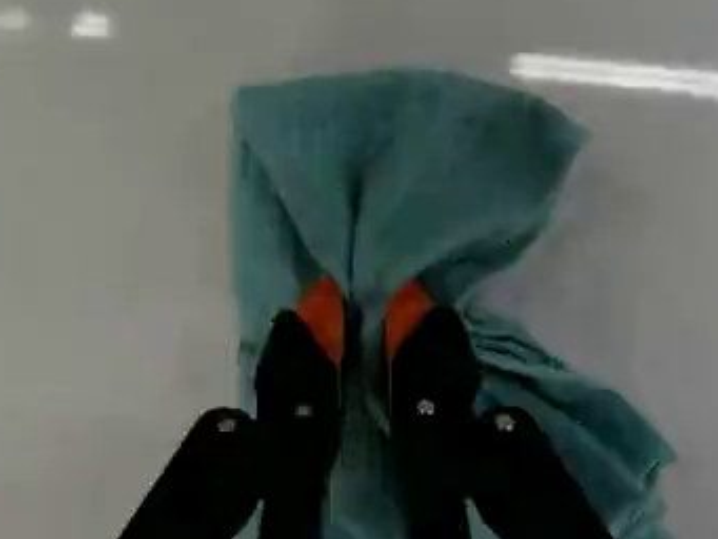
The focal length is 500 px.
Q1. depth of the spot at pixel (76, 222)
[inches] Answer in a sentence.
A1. The depth of the spot at pixel (76, 222) is 8.5 inches.

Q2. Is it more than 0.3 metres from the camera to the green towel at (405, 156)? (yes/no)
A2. no

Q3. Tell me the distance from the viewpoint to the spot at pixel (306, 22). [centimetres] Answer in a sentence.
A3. The camera sees the spot at pixel (306, 22) at a depth of 20.9 centimetres.

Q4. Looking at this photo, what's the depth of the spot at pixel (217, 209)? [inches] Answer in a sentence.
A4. The spot at pixel (217, 209) sits 8.4 inches from the camera.

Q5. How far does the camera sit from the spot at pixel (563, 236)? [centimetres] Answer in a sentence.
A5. The camera is separated from the spot at pixel (563, 236) by 21.2 centimetres.

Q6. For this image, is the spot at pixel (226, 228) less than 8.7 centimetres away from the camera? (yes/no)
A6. no

